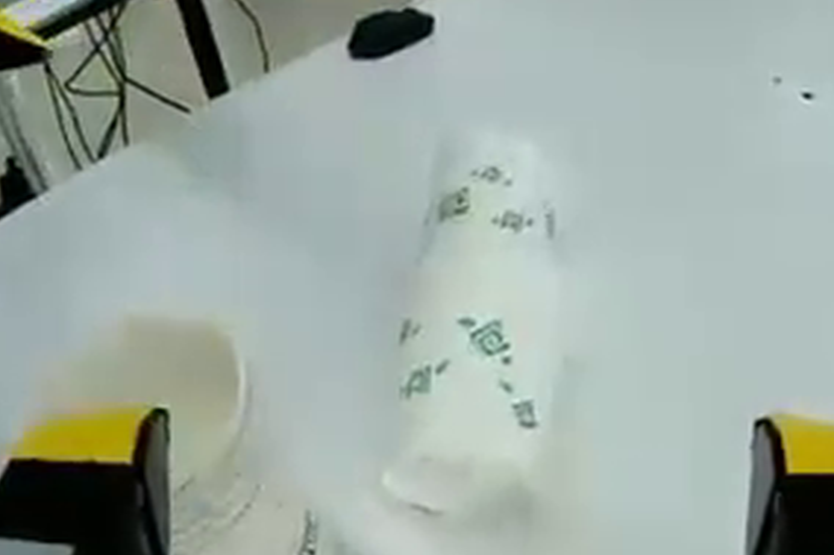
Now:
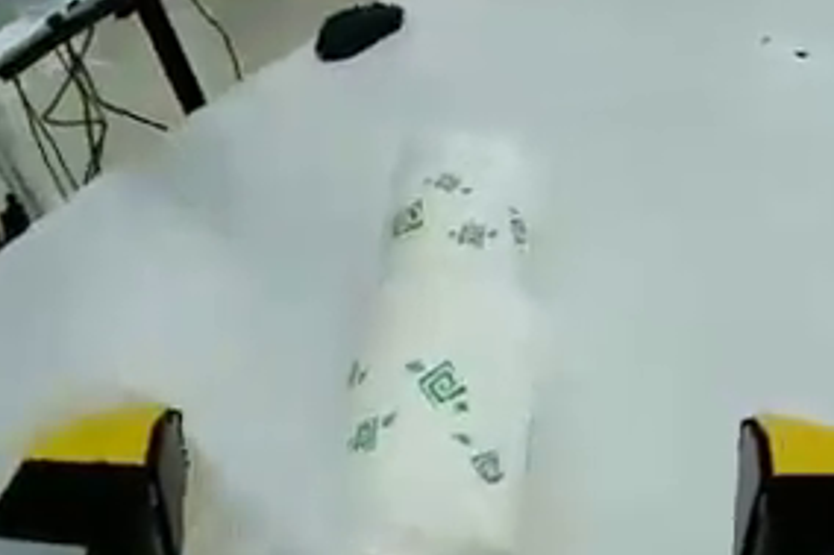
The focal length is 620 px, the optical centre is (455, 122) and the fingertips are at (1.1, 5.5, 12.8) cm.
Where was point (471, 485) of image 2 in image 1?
[507, 432]
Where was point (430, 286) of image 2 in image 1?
[472, 264]
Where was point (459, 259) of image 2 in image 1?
[500, 242]
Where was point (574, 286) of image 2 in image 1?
[592, 281]
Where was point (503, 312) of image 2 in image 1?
[538, 291]
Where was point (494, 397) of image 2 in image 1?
[531, 359]
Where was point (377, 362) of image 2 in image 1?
[424, 323]
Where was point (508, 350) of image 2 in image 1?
[543, 324]
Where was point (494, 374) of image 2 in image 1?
[529, 344]
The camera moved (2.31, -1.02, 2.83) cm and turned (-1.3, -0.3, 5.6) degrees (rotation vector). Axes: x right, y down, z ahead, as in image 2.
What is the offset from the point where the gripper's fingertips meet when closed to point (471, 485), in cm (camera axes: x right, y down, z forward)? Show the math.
In image 1: (507, 432)
Lens distortion: too large to triangulate
Estimated depth: about 15.0 cm
Right of the camera: about 0.4 cm
Down from the camera: about 10.0 cm
From the fingertips = (right, down, depth) - fingertips = (0.4, 10.0, 15.0) - (1.1, 5.5, 12.8) = (-0.7, 4.5, 2.2) cm
Between the fingers? no
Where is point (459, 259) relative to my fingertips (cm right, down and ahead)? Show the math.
In image 1: (500, 242)
Lens distortion: small
Corrected for the turn = (500, 242) rotated by (1.3, 0.3, -5.6) degrees = (514, 222)
Parallax in x = 514 - 459 = 55 px
Pixels from centre = 514 - 455 = 59 px
Depth = (focal length * move right - pixels from centre * move ahead) / parallax = (620 * 2.31 - 59 * 2.83) / 55 = (1432.2 - 166.97) / 55 = 1265.23 / 55 = 23.0 cm
Right of the camera = (x - centre x) * depth / focal length = (459 - 455) * 23.0 / 620 = 0.1 cm
Down from the camera = (y - centre y) * depth / focal length = (259 - 122) * 23.0 / 620 = 5.1 cm
From the fingertips = (right, down, depth) - fingertips = (0.1, 5.1, 23.0) - (1.1, 5.5, 12.8) = (-1.0, -0.4, 10.2) cm
Between the fingers? no
